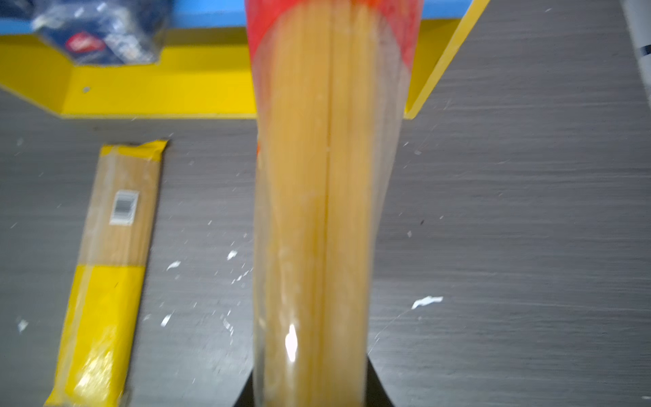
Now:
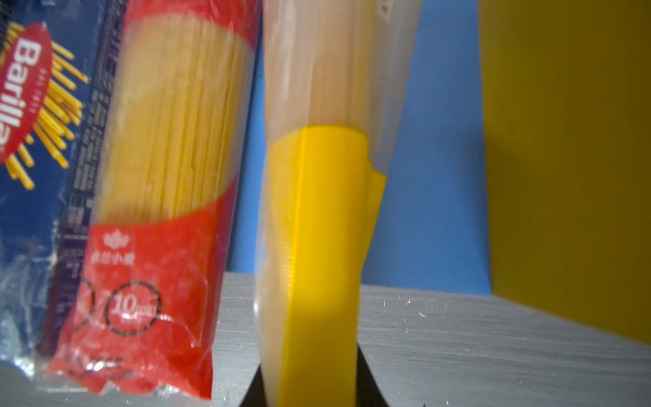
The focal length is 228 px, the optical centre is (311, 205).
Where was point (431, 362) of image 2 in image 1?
[427, 188]
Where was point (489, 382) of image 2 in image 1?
[476, 199]
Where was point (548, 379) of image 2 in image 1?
[523, 191]
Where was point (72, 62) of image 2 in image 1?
out of view
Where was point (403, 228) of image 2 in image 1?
out of view
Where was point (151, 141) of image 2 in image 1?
out of view
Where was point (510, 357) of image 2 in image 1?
[493, 178]
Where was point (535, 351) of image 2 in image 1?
[512, 171]
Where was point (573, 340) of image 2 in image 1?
[542, 160]
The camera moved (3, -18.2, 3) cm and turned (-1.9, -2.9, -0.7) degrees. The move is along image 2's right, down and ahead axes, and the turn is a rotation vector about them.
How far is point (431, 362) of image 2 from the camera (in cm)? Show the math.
In image 1: (427, 188)
Lens distortion: small, but non-square pixels can throw off triangulation
Depth by eye ≈ 24.1 cm
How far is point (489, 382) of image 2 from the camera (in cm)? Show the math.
In image 1: (476, 199)
Lens distortion: small, but non-square pixels can throw off triangulation
Depth by eye ≈ 23.1 cm
